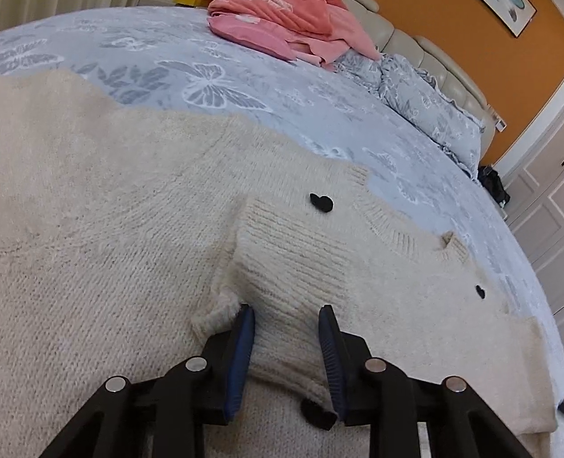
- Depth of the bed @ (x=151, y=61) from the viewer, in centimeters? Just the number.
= 25.4
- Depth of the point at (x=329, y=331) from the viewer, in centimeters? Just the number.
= 9.8
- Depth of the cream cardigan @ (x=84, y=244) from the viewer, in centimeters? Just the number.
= 9.9
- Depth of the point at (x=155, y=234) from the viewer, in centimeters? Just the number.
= 12.2
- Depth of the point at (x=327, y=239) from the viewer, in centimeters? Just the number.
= 17.6
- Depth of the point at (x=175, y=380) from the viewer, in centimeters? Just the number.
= 6.5
